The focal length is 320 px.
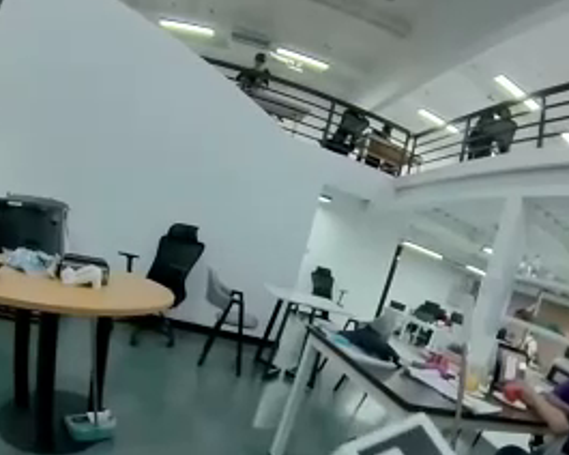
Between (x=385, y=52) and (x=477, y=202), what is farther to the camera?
(x=385, y=52)

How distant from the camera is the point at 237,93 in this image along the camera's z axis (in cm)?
333.7

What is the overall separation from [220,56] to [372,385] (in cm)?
531.5

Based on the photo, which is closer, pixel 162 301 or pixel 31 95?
pixel 162 301

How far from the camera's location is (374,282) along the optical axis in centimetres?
578.1

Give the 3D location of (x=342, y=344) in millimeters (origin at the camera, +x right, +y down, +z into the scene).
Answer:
(245, 459, 1250)

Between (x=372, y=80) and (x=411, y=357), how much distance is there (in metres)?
4.815

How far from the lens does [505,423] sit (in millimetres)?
903

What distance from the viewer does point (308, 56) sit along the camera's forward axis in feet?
17.024

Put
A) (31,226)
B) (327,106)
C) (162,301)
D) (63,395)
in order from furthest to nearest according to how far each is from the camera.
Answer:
(327,106)
(31,226)
(63,395)
(162,301)

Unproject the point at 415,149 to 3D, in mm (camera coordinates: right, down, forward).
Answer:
(2032, -1286, 5233)

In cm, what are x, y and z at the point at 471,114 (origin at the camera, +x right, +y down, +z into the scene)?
(246.6, -161.1, 430.5)

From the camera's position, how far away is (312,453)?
1537mm

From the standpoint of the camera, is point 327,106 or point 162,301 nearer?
point 162,301

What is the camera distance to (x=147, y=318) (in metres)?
2.817

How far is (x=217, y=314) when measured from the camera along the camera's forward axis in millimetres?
3170

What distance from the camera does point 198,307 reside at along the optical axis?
3109 mm

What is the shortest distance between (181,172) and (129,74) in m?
1.077

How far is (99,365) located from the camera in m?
1.279

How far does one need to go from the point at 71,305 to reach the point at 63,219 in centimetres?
198.1

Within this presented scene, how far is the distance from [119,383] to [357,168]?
475.2 centimetres

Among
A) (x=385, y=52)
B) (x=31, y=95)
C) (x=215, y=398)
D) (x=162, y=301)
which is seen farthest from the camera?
(x=385, y=52)

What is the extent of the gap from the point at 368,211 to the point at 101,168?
164.67 inches
